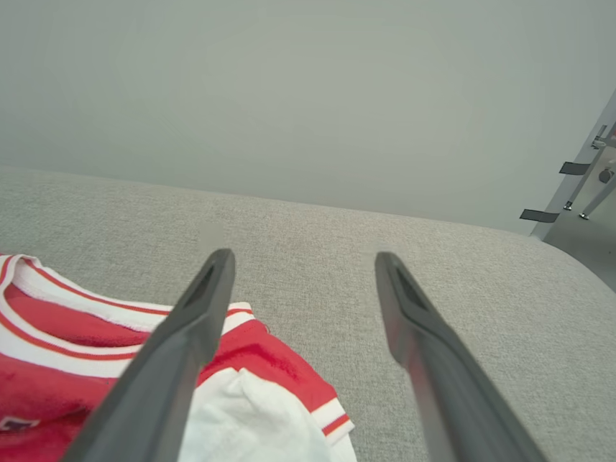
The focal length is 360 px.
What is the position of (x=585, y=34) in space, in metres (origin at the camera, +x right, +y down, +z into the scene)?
(0.372, -0.263, 0.470)

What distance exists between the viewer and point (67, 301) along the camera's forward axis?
7.87 inches

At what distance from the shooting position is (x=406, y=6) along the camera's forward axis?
1.504 feet

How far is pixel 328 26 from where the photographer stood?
18.60 inches

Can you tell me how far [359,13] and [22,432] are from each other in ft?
1.737

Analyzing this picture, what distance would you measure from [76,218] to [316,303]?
0.698ft

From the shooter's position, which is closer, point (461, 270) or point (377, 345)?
point (377, 345)

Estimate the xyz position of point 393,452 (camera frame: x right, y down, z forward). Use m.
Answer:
(0.041, 0.107, 0.170)

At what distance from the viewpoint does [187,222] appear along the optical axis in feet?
1.013

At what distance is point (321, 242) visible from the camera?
1.038ft

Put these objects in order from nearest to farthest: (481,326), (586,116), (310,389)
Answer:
(310,389), (481,326), (586,116)

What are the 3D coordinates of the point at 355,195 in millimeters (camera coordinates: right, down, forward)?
(82, -63, 620)

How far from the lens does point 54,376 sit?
147 millimetres

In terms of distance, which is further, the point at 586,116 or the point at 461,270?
the point at 586,116

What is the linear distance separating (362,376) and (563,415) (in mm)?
120

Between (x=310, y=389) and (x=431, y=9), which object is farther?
(x=431, y=9)

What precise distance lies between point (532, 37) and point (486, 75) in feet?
0.227

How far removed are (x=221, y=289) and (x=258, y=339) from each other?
0.111 metres

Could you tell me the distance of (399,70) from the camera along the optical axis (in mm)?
503

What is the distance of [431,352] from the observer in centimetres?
7.4

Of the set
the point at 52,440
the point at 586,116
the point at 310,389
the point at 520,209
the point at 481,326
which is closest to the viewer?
the point at 52,440

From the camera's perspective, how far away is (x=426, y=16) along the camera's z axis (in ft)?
1.522

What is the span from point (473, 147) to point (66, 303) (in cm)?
57.4
